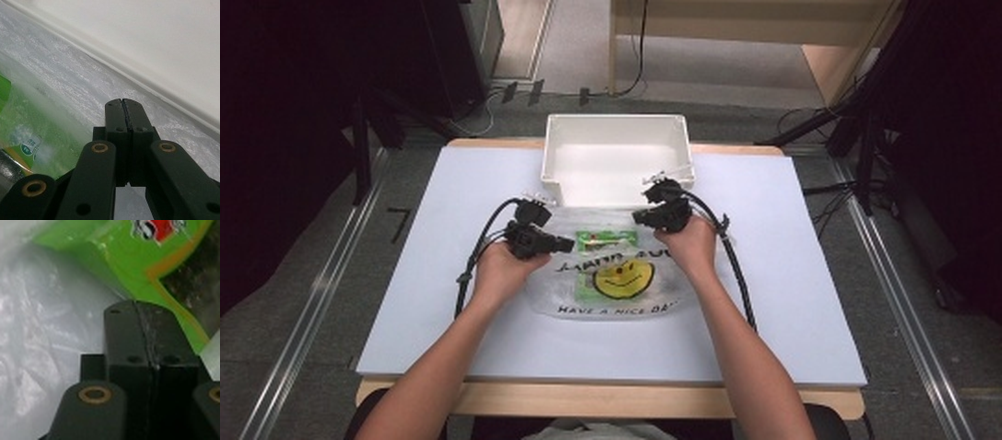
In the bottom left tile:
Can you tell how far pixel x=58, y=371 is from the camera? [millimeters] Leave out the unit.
123

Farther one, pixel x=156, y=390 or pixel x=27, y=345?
pixel x=27, y=345

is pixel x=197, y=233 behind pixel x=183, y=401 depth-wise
Yes

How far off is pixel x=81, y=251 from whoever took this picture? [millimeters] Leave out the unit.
119

